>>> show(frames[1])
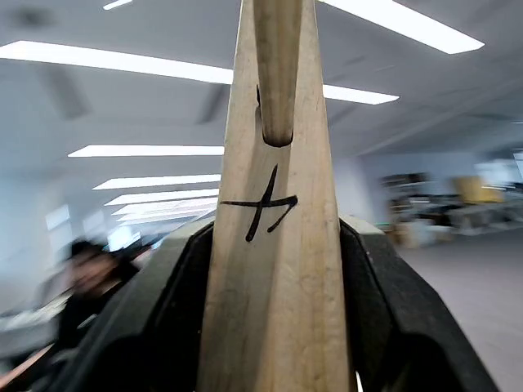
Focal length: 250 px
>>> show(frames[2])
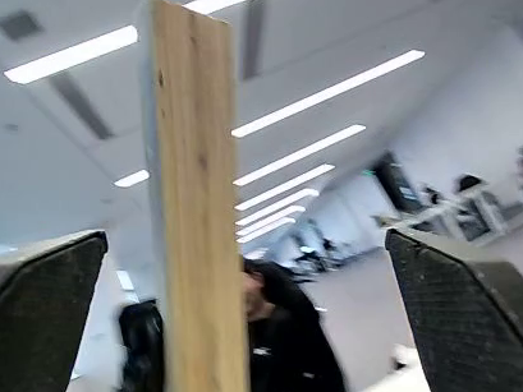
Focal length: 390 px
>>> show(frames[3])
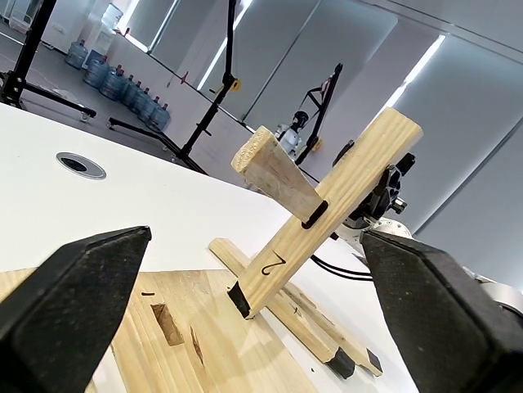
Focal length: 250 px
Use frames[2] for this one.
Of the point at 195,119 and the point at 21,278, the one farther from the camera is the point at 195,119.
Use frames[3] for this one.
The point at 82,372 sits 6.1 centimetres from the camera.
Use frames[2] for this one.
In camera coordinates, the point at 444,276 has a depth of 7.5 centimetres.
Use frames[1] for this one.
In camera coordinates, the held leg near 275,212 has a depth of 7.8 centimetres.
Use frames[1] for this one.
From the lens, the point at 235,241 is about 7.6 centimetres away.
